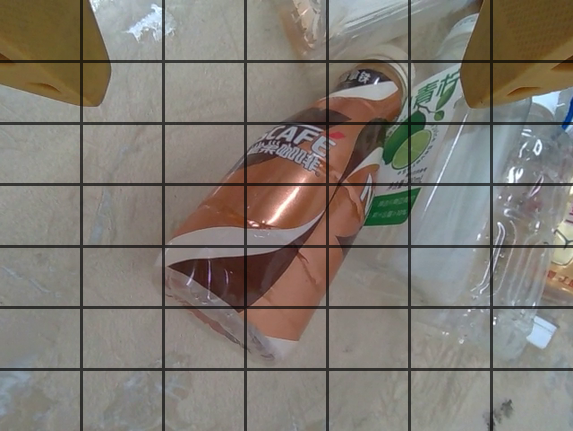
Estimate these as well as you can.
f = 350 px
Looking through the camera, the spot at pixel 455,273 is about 14 centimeters away.
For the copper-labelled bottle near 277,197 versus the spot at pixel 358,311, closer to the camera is the copper-labelled bottle near 277,197.
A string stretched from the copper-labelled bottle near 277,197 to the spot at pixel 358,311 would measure 11 centimeters.
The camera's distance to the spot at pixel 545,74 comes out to 7 centimeters.
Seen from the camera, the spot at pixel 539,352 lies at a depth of 26 centimeters.
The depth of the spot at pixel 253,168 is 13 centimeters.
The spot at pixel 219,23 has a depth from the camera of 17 centimeters.
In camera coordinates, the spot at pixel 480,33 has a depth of 9 centimeters.
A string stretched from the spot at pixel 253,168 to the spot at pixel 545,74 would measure 9 centimeters.
